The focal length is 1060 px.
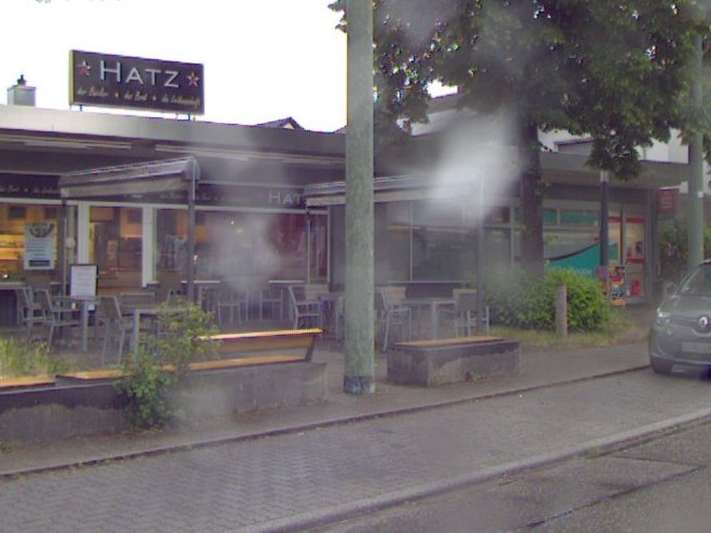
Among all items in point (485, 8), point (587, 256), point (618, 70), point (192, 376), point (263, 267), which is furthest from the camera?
point (587, 256)

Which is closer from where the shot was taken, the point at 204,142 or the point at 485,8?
the point at 485,8

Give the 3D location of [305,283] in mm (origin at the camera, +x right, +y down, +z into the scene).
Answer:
(-972, 309, 20083)

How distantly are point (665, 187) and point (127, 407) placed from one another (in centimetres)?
2391

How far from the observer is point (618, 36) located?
19872 millimetres

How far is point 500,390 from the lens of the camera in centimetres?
1181

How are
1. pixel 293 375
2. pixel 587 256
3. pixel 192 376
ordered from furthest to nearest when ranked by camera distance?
pixel 587 256 → pixel 293 375 → pixel 192 376

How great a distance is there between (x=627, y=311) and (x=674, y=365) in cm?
1123

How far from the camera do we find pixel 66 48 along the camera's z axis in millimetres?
19628

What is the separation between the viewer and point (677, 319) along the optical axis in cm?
1408

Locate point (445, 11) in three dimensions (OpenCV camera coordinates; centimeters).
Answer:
(153, -424, 1829)

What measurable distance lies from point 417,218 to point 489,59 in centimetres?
1068

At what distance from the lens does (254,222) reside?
2707 centimetres

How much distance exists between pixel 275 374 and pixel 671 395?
4.43 meters

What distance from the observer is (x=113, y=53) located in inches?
792

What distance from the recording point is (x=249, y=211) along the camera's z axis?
27.2 metres

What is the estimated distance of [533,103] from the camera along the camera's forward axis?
1945 cm

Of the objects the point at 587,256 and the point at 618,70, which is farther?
the point at 587,256

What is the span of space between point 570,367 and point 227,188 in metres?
11.0

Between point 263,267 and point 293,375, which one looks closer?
point 293,375

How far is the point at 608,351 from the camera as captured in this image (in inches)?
607

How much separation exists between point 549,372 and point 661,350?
1899 millimetres

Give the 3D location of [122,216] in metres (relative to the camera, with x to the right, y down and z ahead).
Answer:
(-6.15, -1.25, 27.62)
